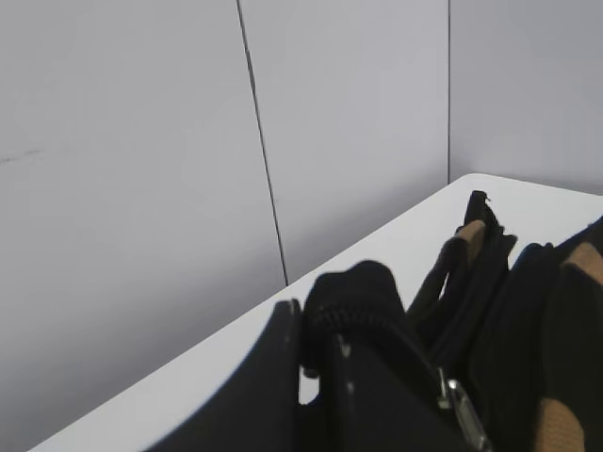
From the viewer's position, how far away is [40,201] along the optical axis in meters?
0.47

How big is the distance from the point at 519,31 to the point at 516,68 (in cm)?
6.0

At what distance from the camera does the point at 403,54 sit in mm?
807

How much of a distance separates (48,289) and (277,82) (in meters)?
0.38

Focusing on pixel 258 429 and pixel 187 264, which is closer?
pixel 258 429

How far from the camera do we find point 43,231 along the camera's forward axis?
1.571 ft

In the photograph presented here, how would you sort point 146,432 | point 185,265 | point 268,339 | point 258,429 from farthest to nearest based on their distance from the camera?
point 185,265 → point 146,432 → point 268,339 → point 258,429

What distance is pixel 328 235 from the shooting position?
790mm

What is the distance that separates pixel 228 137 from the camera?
609 millimetres

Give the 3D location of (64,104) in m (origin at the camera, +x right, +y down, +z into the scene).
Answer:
(-0.241, -0.108, 0.468)

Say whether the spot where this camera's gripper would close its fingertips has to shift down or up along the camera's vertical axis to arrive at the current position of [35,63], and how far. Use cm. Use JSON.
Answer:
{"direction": "up", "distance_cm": 17.5}

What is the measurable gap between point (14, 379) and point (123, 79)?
335 millimetres

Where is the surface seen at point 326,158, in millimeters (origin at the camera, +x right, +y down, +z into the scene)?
(36, -87, 743)

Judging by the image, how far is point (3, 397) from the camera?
18.93 inches

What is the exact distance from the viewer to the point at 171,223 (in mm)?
581

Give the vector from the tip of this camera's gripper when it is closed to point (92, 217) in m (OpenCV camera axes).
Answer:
(-0.234, -0.027, 0.391)

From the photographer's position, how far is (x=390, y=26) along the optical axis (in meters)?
0.77

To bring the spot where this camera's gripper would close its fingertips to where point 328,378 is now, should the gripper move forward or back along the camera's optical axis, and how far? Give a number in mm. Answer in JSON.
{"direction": "back", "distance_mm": 37}

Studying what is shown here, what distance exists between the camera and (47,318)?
0.50 m

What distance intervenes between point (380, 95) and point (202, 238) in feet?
1.30

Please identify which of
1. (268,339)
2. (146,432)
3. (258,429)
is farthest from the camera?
(146,432)

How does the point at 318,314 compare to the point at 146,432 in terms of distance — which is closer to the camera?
the point at 318,314

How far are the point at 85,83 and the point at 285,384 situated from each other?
0.48m

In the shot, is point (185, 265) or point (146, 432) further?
point (185, 265)

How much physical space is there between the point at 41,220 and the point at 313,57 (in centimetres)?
41.7

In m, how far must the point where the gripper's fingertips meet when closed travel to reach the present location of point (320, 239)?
0.66

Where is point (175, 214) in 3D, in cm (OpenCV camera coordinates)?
(-16.2, 0.2, 58.2)
